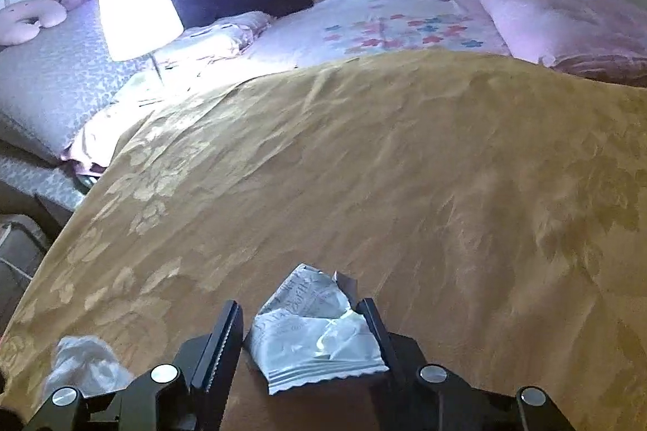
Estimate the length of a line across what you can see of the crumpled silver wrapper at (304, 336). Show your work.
Physical size ≈ 3.3 cm
Edges: (253, 361), (355, 312)
Apparent size = √((355 − 253)² + (361 − 312)²) = 113 px
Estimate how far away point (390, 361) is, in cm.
8.1
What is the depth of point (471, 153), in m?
0.179
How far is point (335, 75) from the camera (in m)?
0.284
